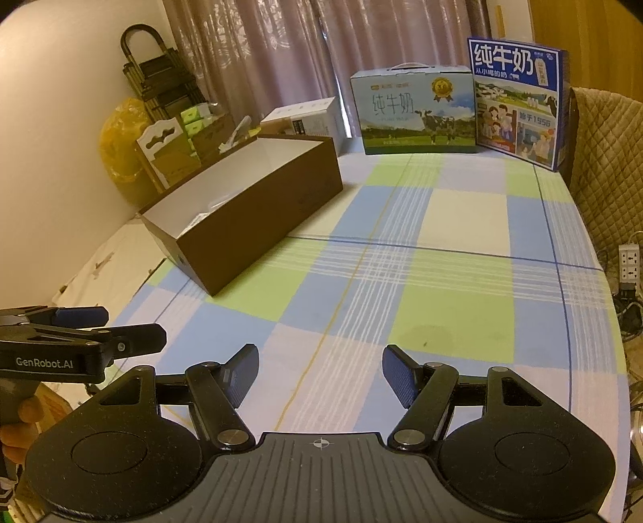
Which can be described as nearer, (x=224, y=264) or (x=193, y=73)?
(x=224, y=264)

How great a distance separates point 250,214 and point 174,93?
179.1 cm

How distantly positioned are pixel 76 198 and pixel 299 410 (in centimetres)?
173.3

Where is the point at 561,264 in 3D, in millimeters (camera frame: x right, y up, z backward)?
(344, 21, -330)

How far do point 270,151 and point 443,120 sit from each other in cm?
40.5

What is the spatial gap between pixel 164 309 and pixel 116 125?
1.40 metres

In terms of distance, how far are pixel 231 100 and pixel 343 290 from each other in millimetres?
1831

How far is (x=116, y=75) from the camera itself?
3.876ft

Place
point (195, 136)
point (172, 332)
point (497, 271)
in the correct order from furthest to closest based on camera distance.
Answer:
point (195, 136), point (172, 332), point (497, 271)

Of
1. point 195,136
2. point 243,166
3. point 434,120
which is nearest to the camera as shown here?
point 434,120

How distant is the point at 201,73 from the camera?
159.0cm

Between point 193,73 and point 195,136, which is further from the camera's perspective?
point 193,73

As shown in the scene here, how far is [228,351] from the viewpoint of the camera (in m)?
0.37

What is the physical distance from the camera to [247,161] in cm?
66.2

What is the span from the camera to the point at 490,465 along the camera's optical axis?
4.4cm

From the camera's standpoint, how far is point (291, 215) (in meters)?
0.52

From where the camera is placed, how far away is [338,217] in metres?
0.53

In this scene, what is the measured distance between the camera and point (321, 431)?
0.893ft

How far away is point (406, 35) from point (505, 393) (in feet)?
5.32

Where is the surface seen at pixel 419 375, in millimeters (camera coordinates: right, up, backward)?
(33, -32, -93)

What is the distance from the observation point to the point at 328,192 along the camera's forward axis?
56.0 centimetres

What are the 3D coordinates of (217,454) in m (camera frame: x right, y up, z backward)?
(-0.022, -0.037, -0.053)
